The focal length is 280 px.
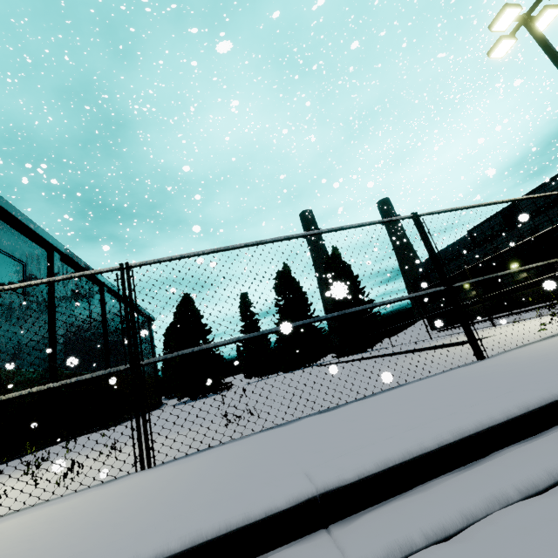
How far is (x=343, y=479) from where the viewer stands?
1854 millimetres

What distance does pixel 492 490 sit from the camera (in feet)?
5.38

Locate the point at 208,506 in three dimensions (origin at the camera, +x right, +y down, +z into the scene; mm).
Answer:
(-487, 1583, 1937)

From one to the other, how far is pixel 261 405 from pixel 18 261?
22.2m

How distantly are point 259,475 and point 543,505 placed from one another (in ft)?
6.07

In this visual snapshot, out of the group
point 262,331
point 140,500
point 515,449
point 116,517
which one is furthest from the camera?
point 262,331

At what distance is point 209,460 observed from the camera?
10.8ft

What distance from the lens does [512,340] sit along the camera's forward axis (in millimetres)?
6289

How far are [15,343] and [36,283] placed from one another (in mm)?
19685

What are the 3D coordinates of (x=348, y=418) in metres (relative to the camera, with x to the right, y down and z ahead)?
(0.83, 1.68, 3.36)

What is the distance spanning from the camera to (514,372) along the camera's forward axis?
3.34m

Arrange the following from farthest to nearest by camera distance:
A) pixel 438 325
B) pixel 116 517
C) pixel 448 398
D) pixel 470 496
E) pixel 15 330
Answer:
1. pixel 15 330
2. pixel 438 325
3. pixel 448 398
4. pixel 116 517
5. pixel 470 496

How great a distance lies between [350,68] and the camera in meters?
11.3

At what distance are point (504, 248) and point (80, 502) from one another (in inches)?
1403

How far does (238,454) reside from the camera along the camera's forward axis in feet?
10.5

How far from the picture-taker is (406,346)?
15.9 meters

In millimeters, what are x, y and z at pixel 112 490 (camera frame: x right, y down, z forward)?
(-1889, 2392, 3156)

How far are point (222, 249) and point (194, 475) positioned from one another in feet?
10.6

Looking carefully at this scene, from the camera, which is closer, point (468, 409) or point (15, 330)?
point (468, 409)

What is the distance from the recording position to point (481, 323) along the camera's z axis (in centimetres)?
2367

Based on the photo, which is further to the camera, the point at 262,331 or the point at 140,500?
the point at 262,331

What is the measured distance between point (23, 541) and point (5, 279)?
904 inches

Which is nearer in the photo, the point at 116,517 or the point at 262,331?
the point at 116,517
